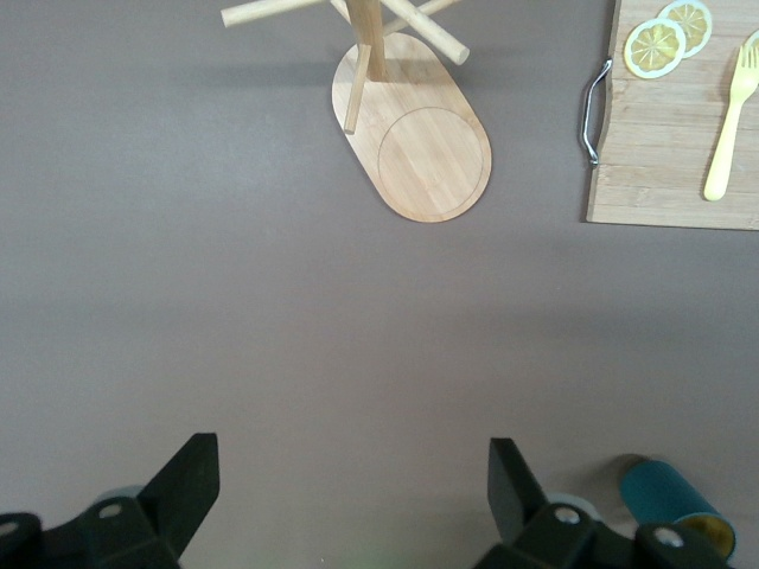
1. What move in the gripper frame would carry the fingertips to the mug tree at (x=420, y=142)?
0.052 m right / 0.196 m up / 0.373 m forward
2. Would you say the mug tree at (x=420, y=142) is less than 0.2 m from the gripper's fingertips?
No
